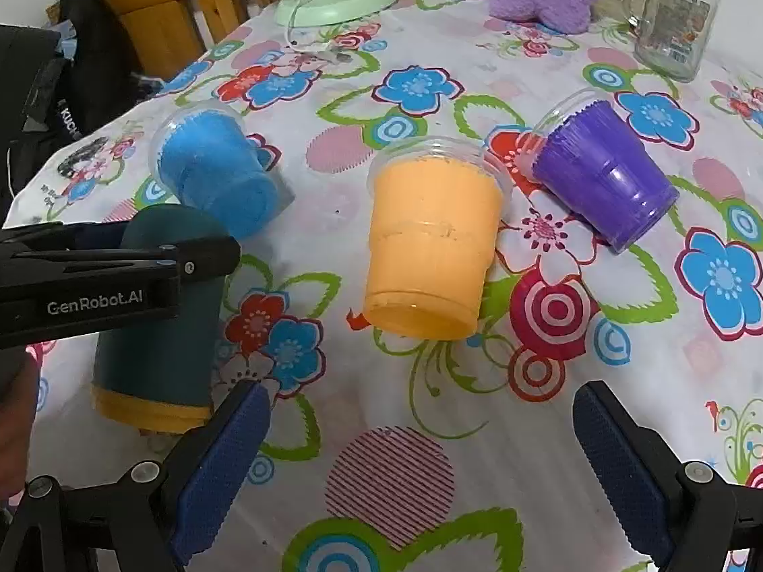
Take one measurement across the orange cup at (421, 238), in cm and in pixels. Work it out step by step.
True size ≈ 5.8 cm
Endpoints: (370, 236), (495, 241)
Size in the image = √((495 − 370)² + (241 − 236)²) = 125 px
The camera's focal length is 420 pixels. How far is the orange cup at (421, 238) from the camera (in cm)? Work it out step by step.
Distance = focal length × true size ÷ size in the image = 420 × 5.8 ÷ 125 = 19.5 cm
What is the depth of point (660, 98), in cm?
32.9
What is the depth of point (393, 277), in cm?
17.6
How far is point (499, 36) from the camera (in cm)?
39.4
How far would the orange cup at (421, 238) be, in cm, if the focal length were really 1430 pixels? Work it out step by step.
Distance = focal length × true size ÷ size in the image = 1430 × 5.8 ÷ 125 = 66.4 cm
